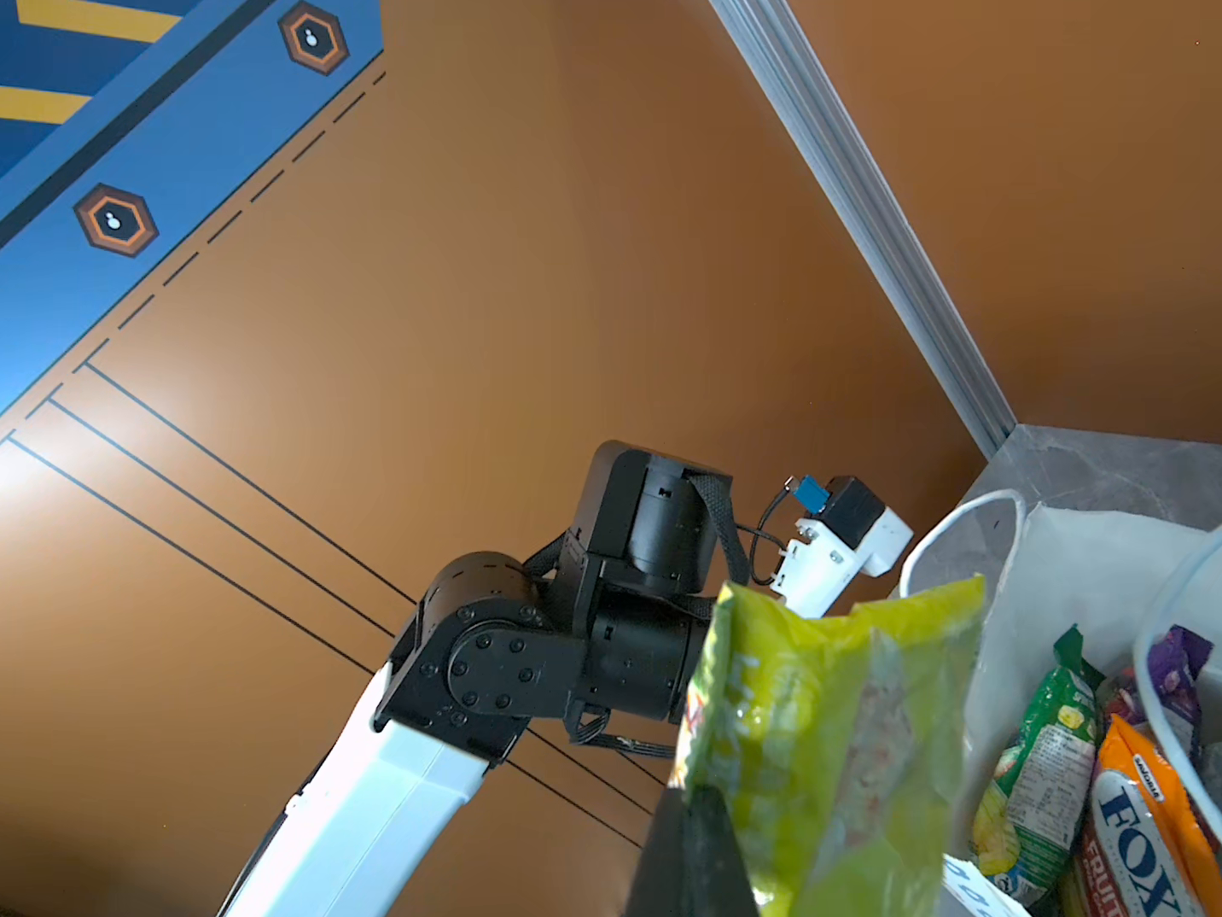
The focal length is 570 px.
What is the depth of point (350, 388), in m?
0.506
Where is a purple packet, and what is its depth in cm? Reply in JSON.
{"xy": [1178, 658], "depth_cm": 36.9}
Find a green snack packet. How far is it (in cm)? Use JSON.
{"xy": [1046, 765], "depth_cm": 33.5}
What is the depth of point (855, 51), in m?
0.549
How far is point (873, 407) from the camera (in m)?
0.733
